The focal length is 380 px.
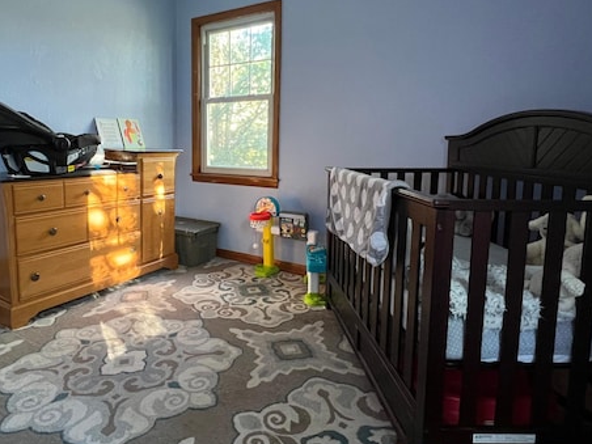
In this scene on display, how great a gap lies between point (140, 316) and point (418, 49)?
2400mm

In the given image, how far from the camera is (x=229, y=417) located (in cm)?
149

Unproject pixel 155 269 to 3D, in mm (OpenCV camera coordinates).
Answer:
(-1098, 357, 2892)

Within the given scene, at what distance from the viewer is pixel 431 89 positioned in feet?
8.17

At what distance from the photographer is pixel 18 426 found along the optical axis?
1342mm

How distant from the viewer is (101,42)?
8.76ft

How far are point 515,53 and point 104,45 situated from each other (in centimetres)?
278

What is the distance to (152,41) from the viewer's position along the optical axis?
309cm

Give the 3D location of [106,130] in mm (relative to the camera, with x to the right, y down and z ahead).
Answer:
(-1489, -721, 2790)

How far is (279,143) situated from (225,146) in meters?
0.58

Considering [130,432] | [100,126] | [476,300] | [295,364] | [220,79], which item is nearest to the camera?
[476,300]

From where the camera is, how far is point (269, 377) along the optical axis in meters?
1.75

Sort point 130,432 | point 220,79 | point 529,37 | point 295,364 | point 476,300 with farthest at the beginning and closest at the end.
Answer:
point 220,79 → point 529,37 → point 295,364 → point 130,432 → point 476,300

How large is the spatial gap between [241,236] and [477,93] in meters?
2.04

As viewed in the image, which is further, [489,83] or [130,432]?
[489,83]

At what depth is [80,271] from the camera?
2302 mm

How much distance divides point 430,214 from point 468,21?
182 centimetres

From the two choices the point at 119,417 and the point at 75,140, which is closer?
the point at 119,417

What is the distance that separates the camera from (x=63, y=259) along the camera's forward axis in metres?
2.19

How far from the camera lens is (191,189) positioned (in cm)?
351

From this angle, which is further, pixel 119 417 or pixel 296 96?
pixel 296 96

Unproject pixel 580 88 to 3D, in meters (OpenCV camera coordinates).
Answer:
(1.48, -0.71, 2.15)

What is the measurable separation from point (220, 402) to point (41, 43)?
2.47 metres
